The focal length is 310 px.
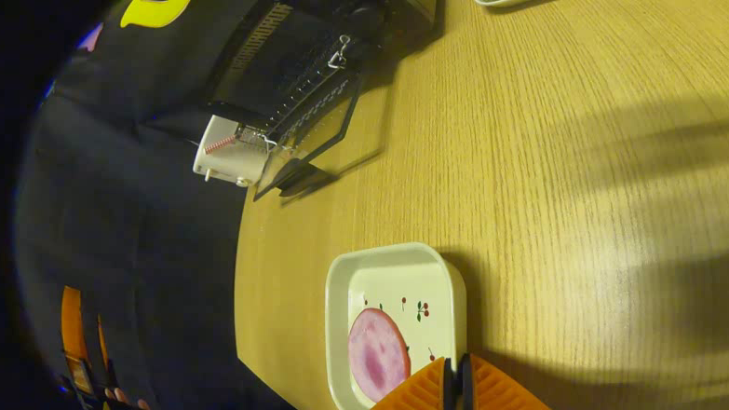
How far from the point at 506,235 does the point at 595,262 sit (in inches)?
2.05

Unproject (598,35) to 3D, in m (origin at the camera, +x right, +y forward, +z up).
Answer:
(0.138, 0.122, 0.140)

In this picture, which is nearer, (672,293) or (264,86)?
(672,293)

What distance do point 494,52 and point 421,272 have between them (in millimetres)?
199

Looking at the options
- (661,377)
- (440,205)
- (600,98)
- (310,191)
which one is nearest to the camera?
(661,377)

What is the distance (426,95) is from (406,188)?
0.099 m

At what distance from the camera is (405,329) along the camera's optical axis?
6.67 inches

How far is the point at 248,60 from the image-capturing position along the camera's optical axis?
1.246ft

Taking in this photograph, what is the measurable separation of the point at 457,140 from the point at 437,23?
8.13 inches

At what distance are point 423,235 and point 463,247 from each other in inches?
1.41

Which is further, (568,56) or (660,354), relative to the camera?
(568,56)

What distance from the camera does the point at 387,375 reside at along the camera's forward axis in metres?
0.166

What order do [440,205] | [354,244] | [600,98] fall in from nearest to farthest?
1. [600,98]
2. [440,205]
3. [354,244]

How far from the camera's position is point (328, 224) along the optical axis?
1.035 feet

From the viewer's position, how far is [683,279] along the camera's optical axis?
0.209 feet

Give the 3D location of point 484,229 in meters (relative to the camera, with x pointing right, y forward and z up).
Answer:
(0.068, 0.158, -0.015)

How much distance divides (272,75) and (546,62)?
0.403 meters

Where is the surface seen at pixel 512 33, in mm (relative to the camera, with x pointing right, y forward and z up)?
(104, 185, 166)

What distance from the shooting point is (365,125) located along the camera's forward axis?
312 mm

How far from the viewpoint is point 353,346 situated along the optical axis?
0.672 ft

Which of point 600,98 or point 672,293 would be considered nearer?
point 672,293

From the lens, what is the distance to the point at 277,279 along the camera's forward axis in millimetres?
414

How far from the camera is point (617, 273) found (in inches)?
3.59
